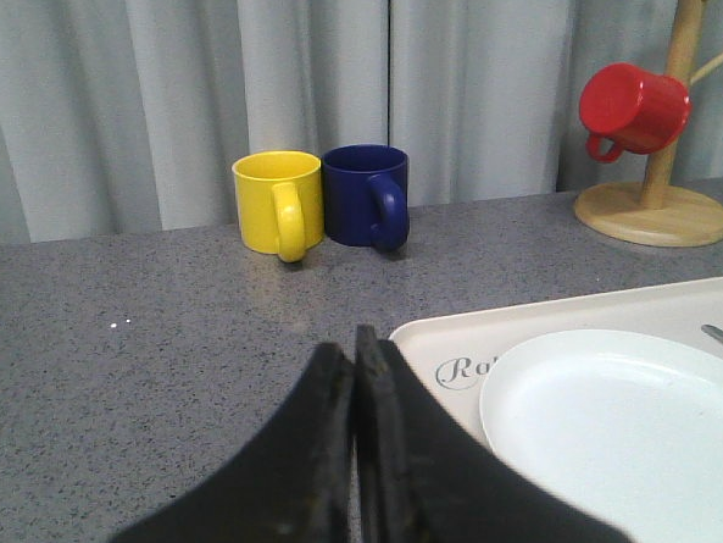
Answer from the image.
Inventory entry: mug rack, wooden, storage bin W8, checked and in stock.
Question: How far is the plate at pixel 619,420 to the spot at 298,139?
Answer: 417 mm.

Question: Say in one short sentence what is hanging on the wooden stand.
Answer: A red mug is hanging on the wooden stand.

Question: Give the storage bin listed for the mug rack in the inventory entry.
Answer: Bin W8

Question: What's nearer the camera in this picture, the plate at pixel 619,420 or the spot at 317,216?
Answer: The plate at pixel 619,420.

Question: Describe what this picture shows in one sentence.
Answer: A dark gripper reaches over a speckled grey surface with a white plate on a pale tray, a yellow mug and a blue mug side by side, and a red mug on a wooden stand.

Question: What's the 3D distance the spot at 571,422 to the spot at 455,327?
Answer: 117 mm.

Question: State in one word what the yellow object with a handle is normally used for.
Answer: Drinking

